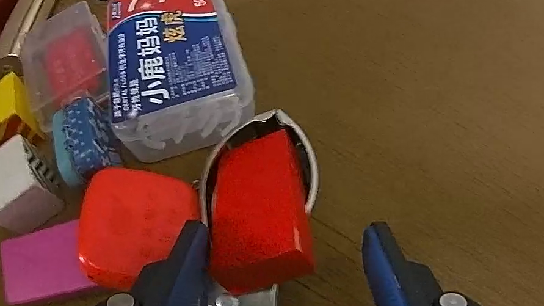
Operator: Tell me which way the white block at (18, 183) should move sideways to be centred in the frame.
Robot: right
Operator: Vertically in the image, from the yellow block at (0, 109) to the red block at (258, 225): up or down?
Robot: down
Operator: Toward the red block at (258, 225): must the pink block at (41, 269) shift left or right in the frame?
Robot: right
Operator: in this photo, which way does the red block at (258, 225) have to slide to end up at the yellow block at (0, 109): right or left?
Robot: left
